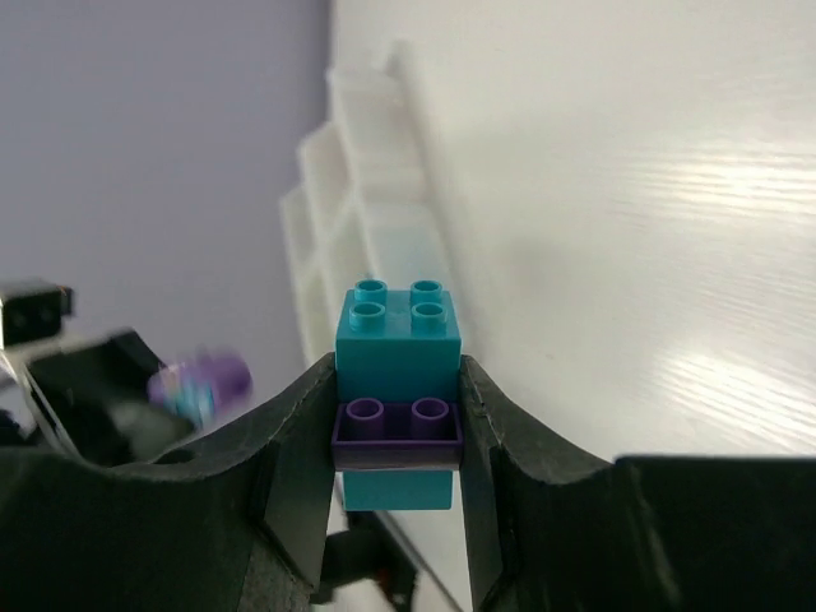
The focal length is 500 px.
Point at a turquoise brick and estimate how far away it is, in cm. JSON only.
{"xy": [389, 490], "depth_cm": 13.7}
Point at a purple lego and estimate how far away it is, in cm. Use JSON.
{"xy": [378, 436], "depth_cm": 12.1}
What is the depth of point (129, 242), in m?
0.688
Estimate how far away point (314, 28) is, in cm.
74.0
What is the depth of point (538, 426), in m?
0.092
